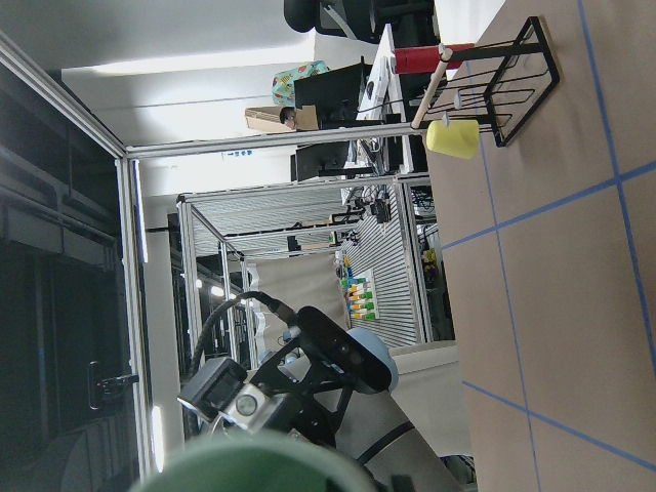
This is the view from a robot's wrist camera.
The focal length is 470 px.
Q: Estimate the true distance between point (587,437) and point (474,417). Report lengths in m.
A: 0.566
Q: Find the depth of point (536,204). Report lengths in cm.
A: 87.0
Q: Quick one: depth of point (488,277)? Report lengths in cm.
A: 112.5
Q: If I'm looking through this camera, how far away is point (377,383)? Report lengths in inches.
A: 15.9
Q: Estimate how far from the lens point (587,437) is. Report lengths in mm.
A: 799
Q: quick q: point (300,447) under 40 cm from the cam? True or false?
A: True.
